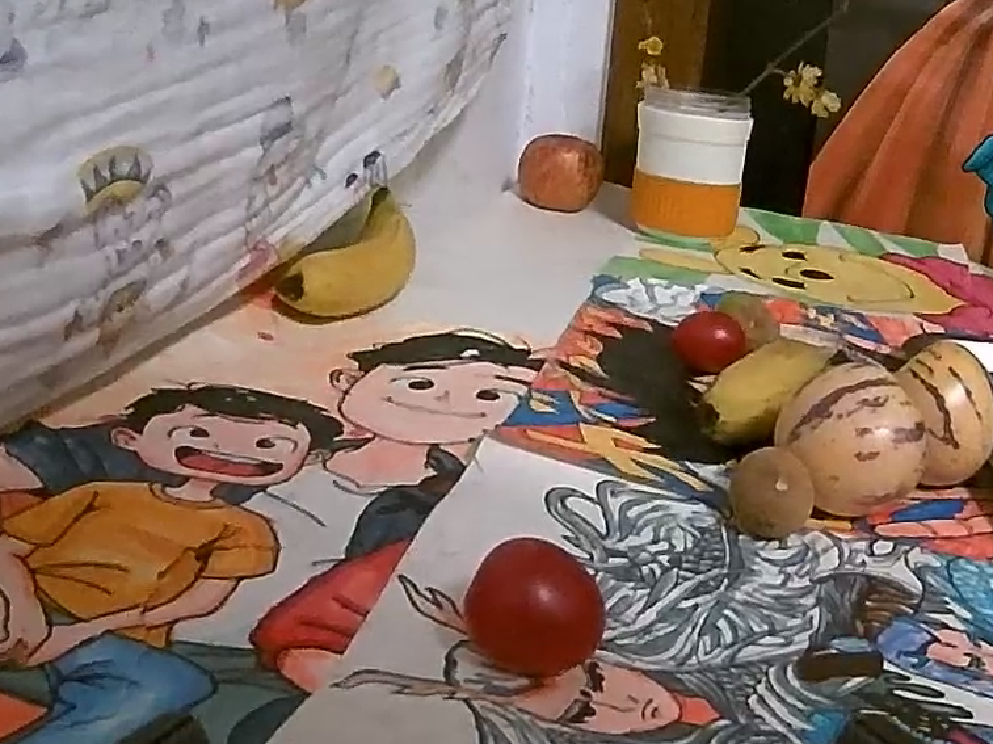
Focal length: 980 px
The span of the red tomato @ (537, 610) from edge to edge is 3.2 cm.
Of the small banana @ (741, 410) and the red tomato @ (537, 610), the more remote from the camera is the small banana.
The direct distance between the apple @ (559, 167) and the red tomato @ (537, 610) works out to 55.3 cm.
